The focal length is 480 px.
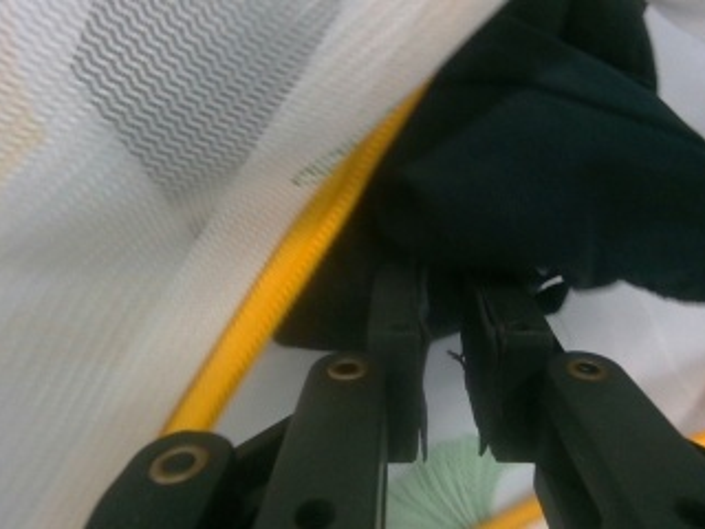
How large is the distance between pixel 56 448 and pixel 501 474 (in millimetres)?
108

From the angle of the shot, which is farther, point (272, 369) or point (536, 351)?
point (272, 369)

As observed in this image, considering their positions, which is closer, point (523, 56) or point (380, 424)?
point (380, 424)

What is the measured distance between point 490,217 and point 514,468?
0.275ft

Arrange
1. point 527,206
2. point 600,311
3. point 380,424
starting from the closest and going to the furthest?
1. point 380,424
2. point 527,206
3. point 600,311

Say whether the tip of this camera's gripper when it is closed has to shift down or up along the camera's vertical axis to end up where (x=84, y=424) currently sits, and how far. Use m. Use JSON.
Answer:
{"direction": "down", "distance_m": 0.022}

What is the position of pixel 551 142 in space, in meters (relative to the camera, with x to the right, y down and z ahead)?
(0.038, -0.024, 0.089)

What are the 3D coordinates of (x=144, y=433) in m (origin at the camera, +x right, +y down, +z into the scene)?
(-0.037, 0.030, 0.089)

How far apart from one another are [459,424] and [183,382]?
3.16 inches

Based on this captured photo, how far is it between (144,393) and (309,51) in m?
0.066

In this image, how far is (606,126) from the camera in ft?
0.294

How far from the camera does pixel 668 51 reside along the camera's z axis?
20.1cm

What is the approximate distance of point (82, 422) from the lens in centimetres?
9.2

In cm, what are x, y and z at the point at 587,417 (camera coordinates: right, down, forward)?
(3.0, 2.0, 5.9)

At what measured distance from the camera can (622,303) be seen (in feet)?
0.516

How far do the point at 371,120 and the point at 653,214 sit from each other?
0.197ft

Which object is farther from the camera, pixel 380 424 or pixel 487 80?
pixel 487 80

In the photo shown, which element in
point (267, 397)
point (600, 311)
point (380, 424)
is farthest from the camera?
point (600, 311)

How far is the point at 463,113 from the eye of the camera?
91 millimetres

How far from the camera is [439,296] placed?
0.336 feet

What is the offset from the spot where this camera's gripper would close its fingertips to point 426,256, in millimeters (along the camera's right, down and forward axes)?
(-5, -9, -18)

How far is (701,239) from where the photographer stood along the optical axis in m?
0.093

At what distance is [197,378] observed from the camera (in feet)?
0.281

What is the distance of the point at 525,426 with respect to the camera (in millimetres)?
75

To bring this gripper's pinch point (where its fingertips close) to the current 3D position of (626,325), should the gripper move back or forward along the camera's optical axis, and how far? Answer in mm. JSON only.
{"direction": "forward", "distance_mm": 43}

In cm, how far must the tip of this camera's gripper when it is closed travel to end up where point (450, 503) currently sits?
6.0
